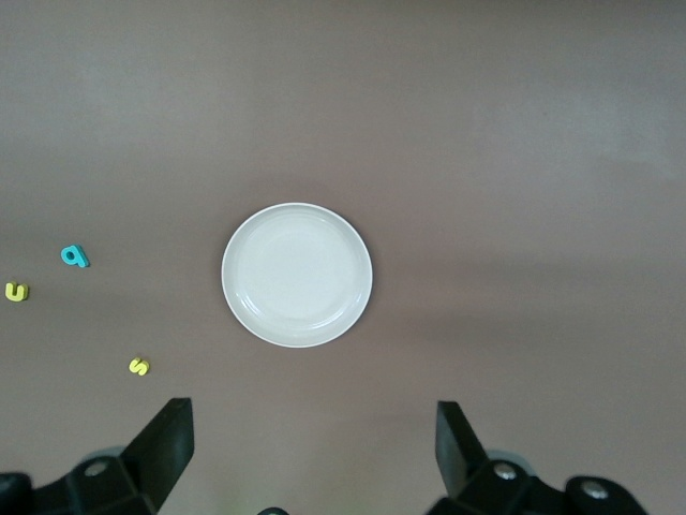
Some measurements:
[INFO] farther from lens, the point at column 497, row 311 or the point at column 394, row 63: the point at column 497, row 311
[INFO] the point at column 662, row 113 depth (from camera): 0.539m
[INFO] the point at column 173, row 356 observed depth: 0.596m
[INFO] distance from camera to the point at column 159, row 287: 0.572m
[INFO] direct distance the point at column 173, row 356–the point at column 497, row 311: 0.472m
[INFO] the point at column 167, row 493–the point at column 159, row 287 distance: 0.492m
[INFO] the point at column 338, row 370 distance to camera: 0.608m
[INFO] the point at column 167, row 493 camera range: 0.126m
